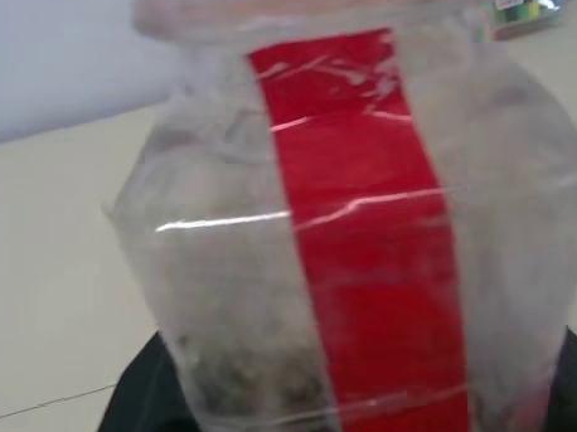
When you look at this picture and think about how far things are from the camera, which would you say is nearer, the point at x=170, y=394 or the point at x=25, y=418? Answer in a sentence.
Comparing how far the point at x=170, y=394 and the point at x=25, y=418 are from the camera, the nearer is the point at x=170, y=394.
what is distance of the point at x=197, y=427 to the camera
Answer in a sentence.
The picture puts the point at x=197, y=427 at a depth of 0.062 meters.
How far is the point at x=289, y=359 from where the picture was taken? Answer in a sentence.
From where the picture was taken, the point at x=289, y=359 is about 0.073 meters away.
Could you work out the distance between the point at x=297, y=367 and the point at x=59, y=416? Answer in a sentence.
Measured point to point, the point at x=297, y=367 and the point at x=59, y=416 are 0.175 meters apart.
Please tell me the depth of the point at x=155, y=377 as seen from the camera. Answer in a sentence.
From the look of it, the point at x=155, y=377 is 0.067 meters from the camera.
camera distance: the point at x=297, y=367 less than the point at x=59, y=416? (Y/N)
Y
